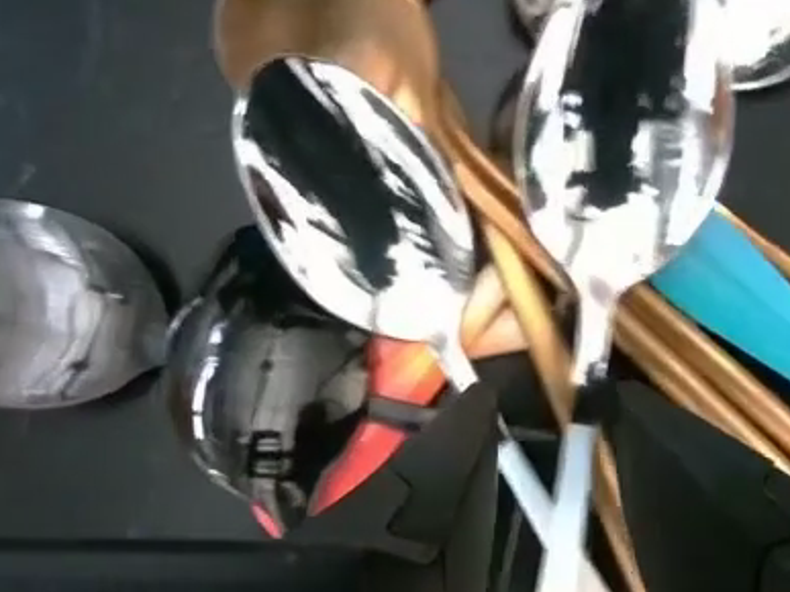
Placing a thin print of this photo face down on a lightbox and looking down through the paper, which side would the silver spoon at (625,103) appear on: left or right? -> left
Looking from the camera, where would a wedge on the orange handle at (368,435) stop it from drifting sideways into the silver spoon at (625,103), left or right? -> right
